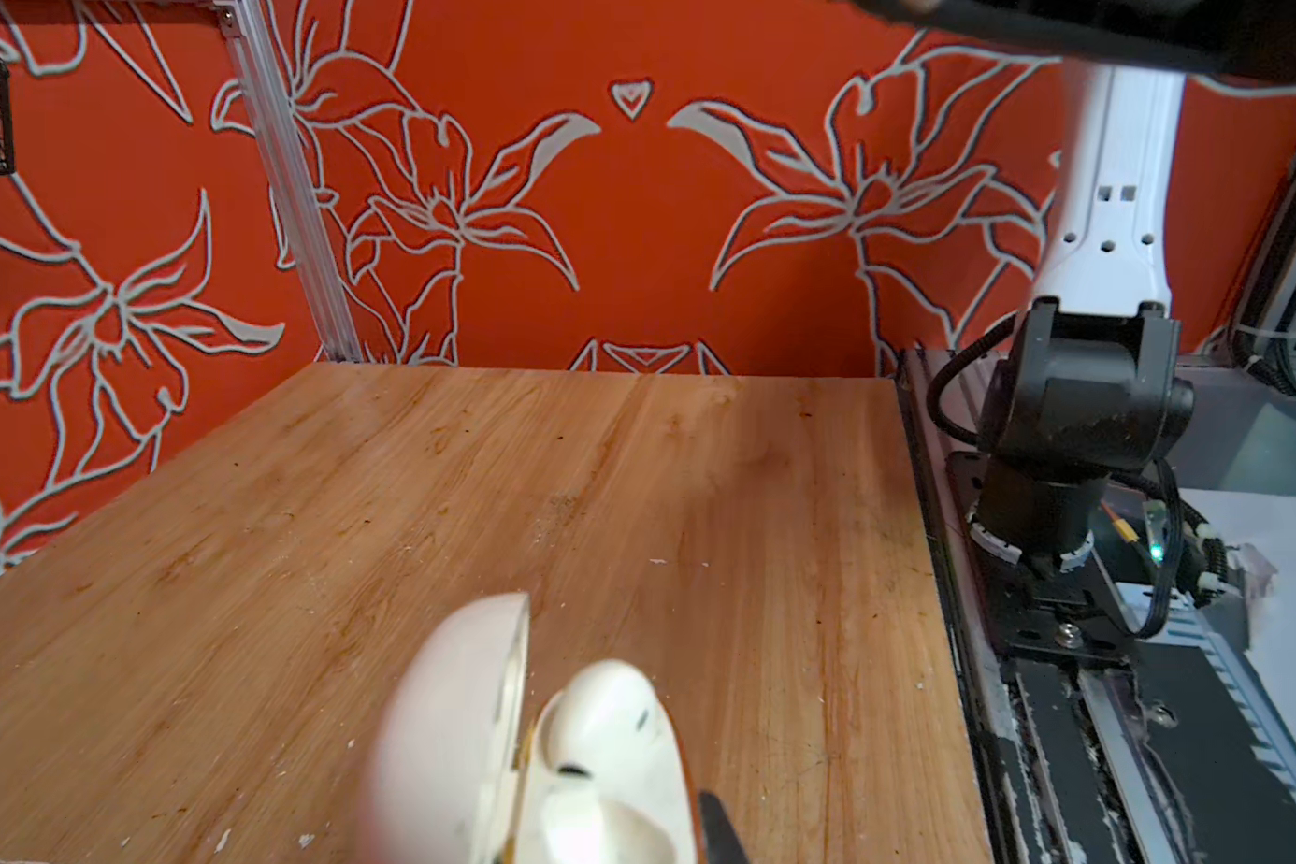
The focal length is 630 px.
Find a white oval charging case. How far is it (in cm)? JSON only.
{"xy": [594, 832], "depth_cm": 6.9}
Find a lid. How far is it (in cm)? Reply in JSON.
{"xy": [438, 801], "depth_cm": 6.6}
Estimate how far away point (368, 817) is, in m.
0.07
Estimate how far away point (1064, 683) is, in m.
0.34
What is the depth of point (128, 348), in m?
0.63
